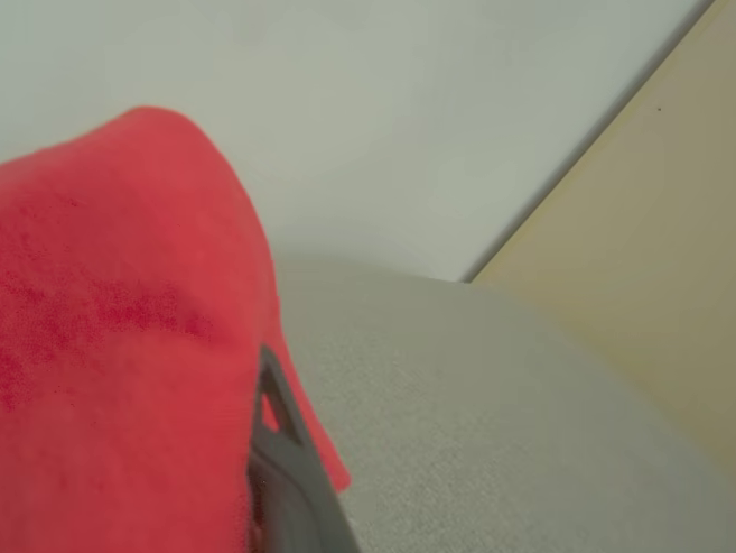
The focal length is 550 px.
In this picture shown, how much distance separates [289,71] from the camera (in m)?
0.48

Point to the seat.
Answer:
[519, 484]

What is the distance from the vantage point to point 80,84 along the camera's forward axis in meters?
0.38

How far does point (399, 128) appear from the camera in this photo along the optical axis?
61.2 centimetres

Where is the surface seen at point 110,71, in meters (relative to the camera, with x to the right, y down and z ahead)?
(-0.193, -0.157, 0.392)

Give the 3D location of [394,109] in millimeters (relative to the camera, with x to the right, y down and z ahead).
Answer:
(24, -171, 590)

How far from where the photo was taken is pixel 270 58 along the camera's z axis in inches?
18.26

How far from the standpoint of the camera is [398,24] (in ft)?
1.71

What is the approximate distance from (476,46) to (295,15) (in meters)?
0.21

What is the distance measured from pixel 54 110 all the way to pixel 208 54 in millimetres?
129

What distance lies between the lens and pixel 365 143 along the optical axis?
0.60m

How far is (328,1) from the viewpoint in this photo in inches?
18.26

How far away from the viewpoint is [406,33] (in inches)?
20.93
